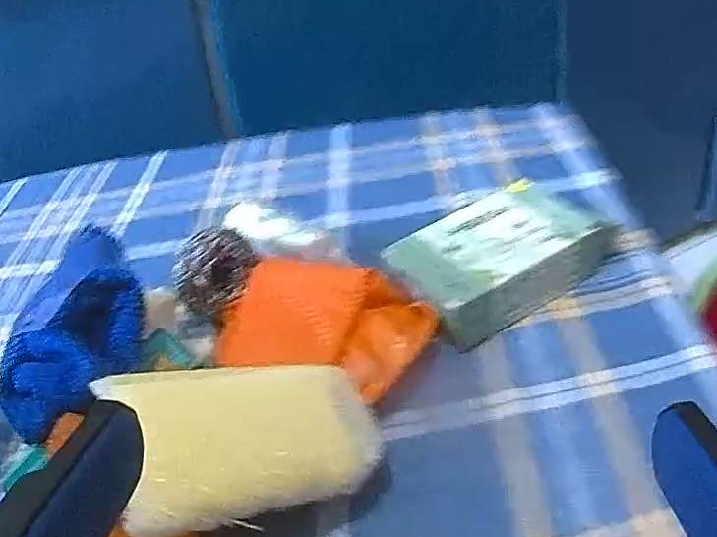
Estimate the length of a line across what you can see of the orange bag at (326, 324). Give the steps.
Real span ~ 7.6 cm
Edge pixels: (236, 302), (423, 348)
Apparent span = sqrt((423 - 236)**2 + (348 - 302)**2) = 193 px
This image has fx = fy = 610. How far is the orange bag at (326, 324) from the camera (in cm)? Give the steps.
Distance = focal length * real span / apparent span = 610 * 7.6 / 193 = 24.0 cm
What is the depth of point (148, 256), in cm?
34.0
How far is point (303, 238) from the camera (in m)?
0.278
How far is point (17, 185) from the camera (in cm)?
46.7
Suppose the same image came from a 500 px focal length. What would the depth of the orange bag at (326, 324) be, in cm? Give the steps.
Distance = focal length * real span / apparent span = 500 * 7.6 / 193 = 19.7 cm
